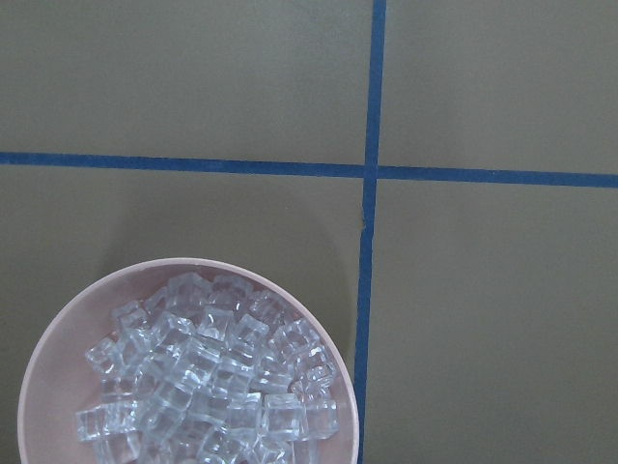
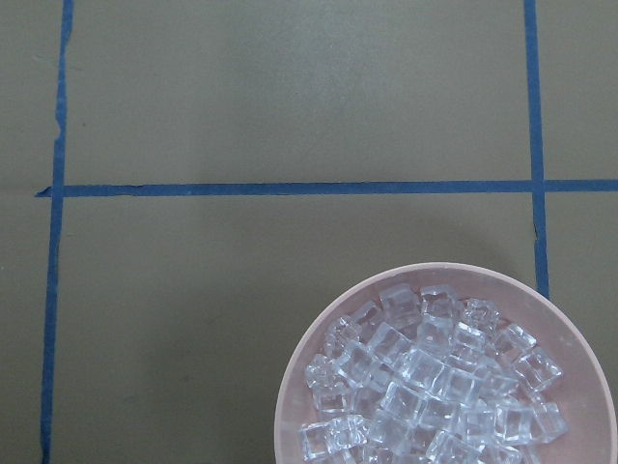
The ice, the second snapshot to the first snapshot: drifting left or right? Left.
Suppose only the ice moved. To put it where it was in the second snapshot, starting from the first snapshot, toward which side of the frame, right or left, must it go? Right.
